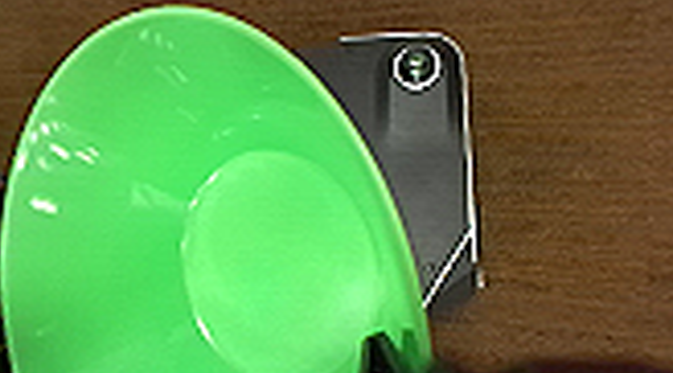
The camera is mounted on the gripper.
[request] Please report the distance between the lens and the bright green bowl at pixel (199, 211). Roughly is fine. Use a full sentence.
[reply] Seen from the camera, the bright green bowl at pixel (199, 211) lies at a depth of 0.18 m.
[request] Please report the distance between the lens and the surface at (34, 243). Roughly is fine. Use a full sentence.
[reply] Seen from the camera, the surface at (34, 243) lies at a depth of 0.17 m.
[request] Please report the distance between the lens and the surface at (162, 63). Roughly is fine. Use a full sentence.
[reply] Seen from the camera, the surface at (162, 63) lies at a depth of 0.16 m.
